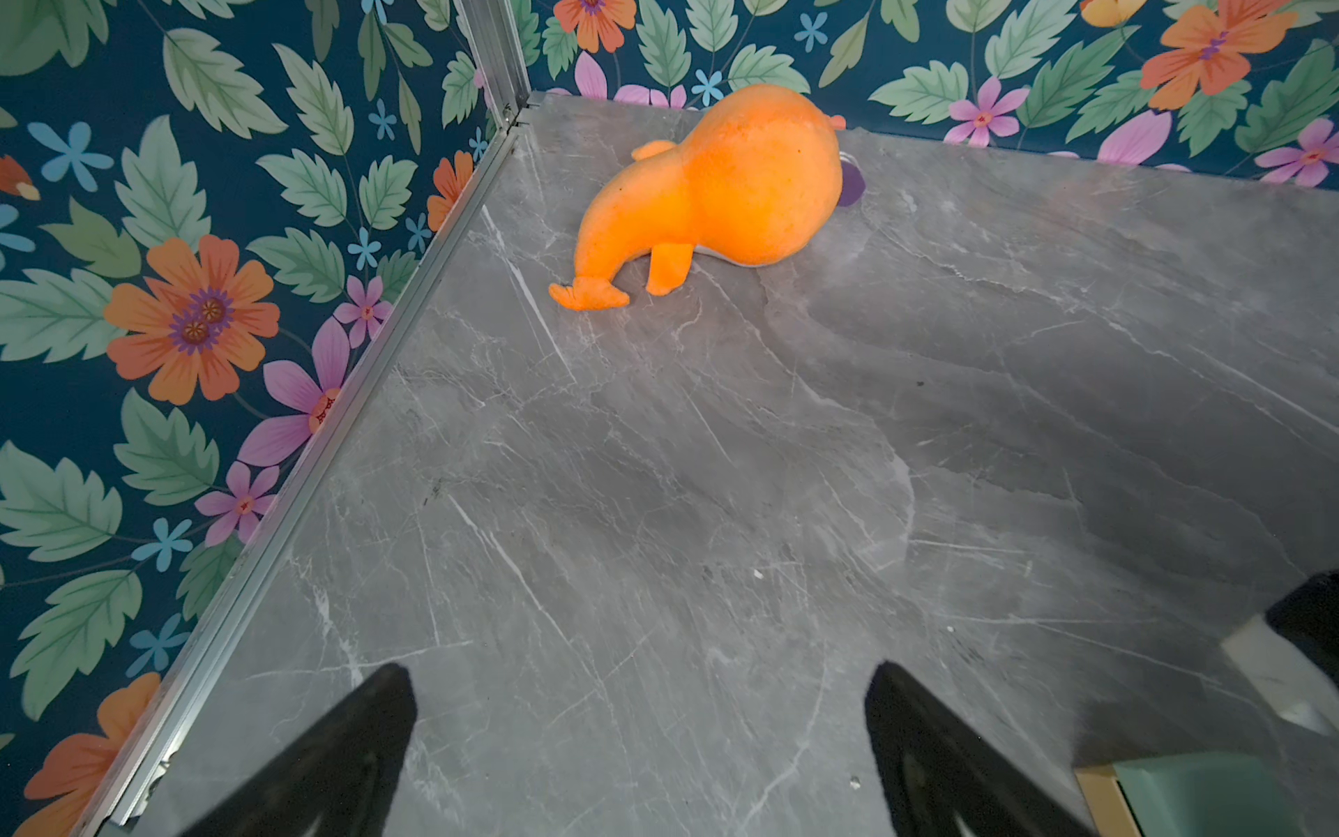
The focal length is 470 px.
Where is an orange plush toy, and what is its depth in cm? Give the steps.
Position in the image: (736, 193)
Edge pixels: (552, 296), (834, 131)
Span in pixels = sqrt((834 - 552)**2 + (296 - 131)**2) = 327 px
Physical span ~ 22.6 cm
Distance from the camera = focal length * physical span / span in pixels = 470 * 22.6 / 327 = 32.5 cm
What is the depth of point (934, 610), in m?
0.267
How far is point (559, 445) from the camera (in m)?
0.327
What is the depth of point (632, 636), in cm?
27.3
